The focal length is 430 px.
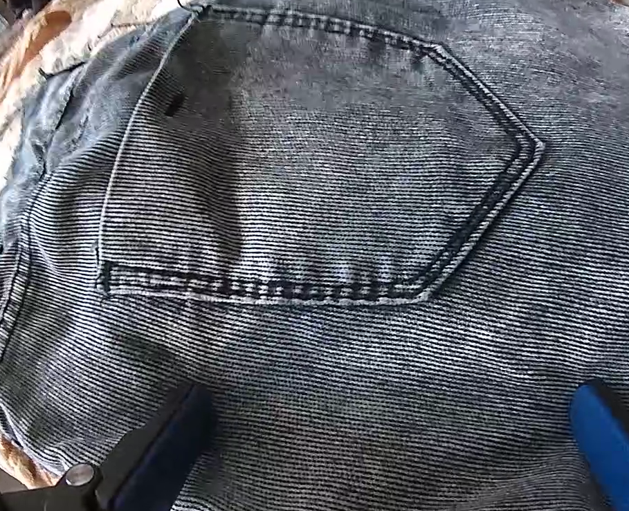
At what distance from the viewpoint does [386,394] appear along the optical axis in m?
0.098

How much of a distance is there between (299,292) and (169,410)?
0.149ft

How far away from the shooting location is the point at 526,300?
97 mm

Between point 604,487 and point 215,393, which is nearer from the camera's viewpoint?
point 604,487

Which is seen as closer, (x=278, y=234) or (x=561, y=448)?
(x=561, y=448)

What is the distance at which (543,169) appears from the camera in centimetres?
10.7

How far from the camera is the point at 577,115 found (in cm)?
11.0

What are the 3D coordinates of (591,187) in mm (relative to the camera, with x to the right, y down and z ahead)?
(78, -20, 101)

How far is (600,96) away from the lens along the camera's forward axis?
0.111 meters

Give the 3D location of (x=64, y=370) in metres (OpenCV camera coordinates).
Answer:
(-0.081, 0.035, 0.114)

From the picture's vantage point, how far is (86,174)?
0.120 m

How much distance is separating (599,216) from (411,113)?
64 mm

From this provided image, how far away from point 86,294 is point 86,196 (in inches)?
1.19

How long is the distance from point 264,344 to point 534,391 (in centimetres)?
7.0

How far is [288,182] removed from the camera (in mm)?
120

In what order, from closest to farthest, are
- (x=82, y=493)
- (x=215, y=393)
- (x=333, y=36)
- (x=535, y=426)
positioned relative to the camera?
(x=82, y=493) → (x=535, y=426) → (x=215, y=393) → (x=333, y=36)

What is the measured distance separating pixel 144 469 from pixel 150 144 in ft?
0.291

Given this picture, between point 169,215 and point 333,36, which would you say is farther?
point 333,36

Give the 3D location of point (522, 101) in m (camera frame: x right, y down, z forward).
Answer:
(0.065, -0.050, 0.117)

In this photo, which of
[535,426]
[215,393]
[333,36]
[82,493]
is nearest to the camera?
[82,493]

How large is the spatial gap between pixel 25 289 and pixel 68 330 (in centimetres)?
3.2

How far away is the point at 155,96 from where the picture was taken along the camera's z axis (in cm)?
12.3

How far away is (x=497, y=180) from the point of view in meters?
0.109
